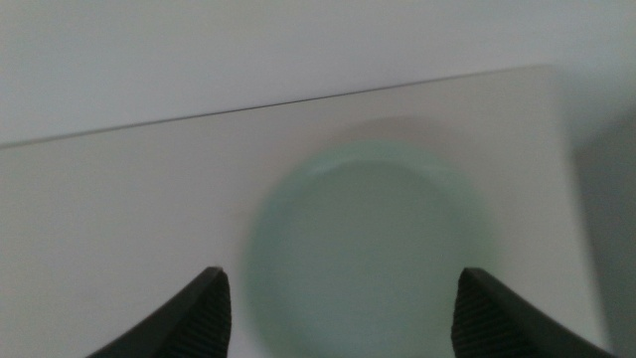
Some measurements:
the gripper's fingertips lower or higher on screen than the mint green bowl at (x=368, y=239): Lower
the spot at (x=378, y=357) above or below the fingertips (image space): Below
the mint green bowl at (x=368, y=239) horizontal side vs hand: Right
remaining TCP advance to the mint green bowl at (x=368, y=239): 22.0 cm
